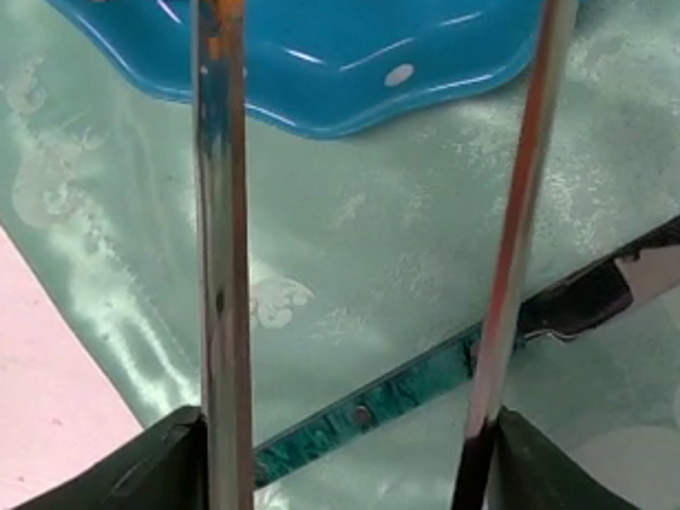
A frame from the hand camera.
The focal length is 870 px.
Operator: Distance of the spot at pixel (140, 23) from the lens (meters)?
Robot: 0.238m
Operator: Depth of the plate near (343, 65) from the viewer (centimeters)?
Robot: 22.8cm
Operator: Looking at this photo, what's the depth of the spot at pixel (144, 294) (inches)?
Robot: 11.1in
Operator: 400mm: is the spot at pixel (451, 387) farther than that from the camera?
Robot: No
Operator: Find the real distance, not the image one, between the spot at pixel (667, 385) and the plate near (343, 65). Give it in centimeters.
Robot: 12.6cm
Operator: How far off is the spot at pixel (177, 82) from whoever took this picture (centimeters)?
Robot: 23.4cm
